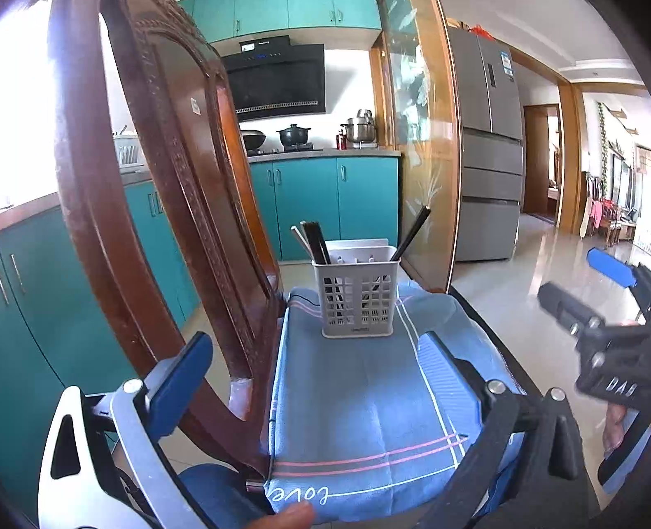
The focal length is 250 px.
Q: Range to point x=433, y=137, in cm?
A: 109.5 centimeters.
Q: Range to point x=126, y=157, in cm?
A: 72.8 centimeters.
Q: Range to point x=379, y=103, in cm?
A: 183.8 centimeters.
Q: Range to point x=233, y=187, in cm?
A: 34.6 centimeters.
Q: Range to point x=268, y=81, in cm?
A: 154.7 centimeters.
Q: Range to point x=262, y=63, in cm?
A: 140.4 centimeters.
